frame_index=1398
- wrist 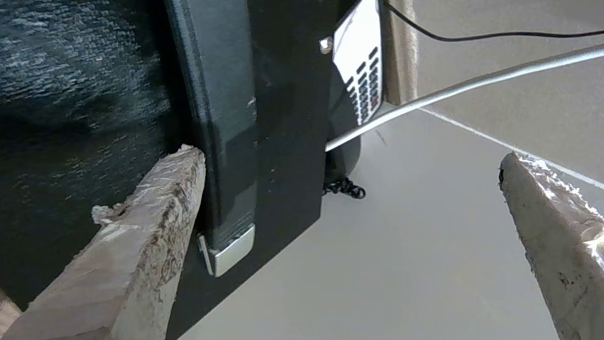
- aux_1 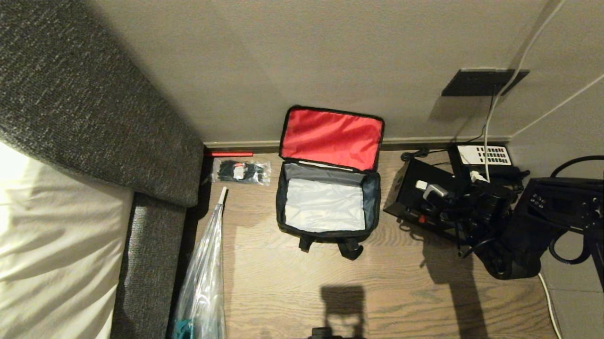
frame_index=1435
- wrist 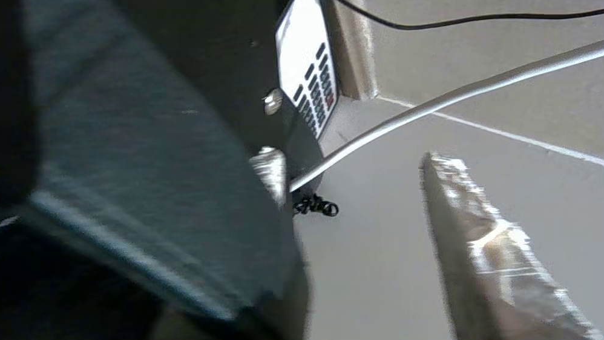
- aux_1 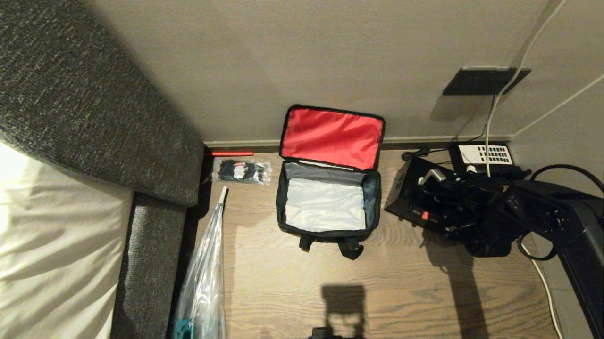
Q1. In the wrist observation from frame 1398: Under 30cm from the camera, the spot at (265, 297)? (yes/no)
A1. No

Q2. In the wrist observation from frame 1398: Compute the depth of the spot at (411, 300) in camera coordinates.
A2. Approx. 43.3cm

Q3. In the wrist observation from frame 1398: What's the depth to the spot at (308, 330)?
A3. Approx. 45.2cm

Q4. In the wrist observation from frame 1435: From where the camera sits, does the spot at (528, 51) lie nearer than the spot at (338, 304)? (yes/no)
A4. Yes

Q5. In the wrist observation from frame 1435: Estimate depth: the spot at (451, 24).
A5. Approx. 32.5cm

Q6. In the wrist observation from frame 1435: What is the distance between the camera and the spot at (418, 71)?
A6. Approx. 40.3cm

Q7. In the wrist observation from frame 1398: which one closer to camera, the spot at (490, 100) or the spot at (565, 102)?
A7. The spot at (565, 102)

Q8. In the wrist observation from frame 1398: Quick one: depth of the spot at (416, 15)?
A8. Approx. 40.6cm

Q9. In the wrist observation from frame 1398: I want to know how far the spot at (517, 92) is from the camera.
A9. Approx. 39.9cm

